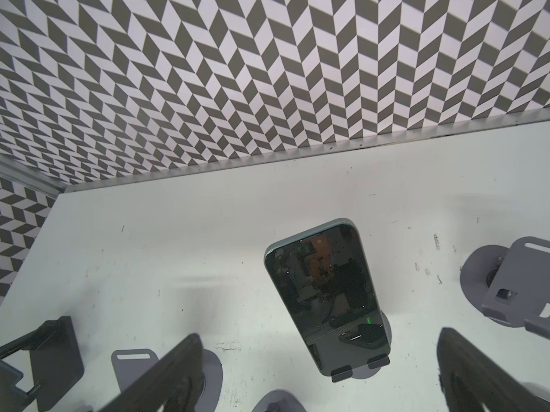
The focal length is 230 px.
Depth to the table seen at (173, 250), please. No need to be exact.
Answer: around 43 centimetres
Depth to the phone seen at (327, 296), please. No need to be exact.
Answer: around 17 centimetres
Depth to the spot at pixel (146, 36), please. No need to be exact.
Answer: around 30 centimetres
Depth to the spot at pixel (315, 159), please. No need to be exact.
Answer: around 40 centimetres
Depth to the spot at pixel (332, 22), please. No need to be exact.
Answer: around 26 centimetres
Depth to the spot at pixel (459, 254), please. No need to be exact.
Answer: around 26 centimetres
